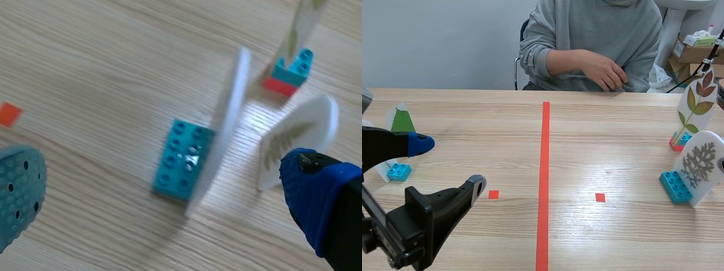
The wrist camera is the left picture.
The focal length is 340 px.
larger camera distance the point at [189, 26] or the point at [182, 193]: the point at [189, 26]
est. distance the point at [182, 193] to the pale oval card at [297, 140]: 10.6 centimeters
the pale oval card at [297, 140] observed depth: 25.3 centimeters
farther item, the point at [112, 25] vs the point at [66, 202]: the point at [112, 25]
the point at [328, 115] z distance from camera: 22.1 centimeters
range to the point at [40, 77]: 32.9 centimeters
